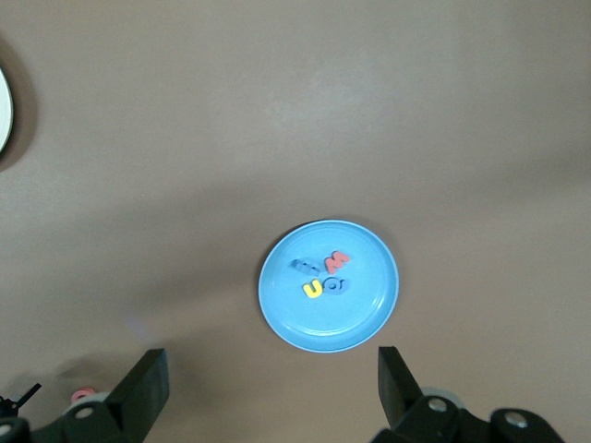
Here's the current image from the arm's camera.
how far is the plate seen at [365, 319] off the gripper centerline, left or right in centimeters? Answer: 11.5 cm right
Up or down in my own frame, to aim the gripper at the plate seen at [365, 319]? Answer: down
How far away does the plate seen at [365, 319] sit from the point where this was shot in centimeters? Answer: 53.0 cm
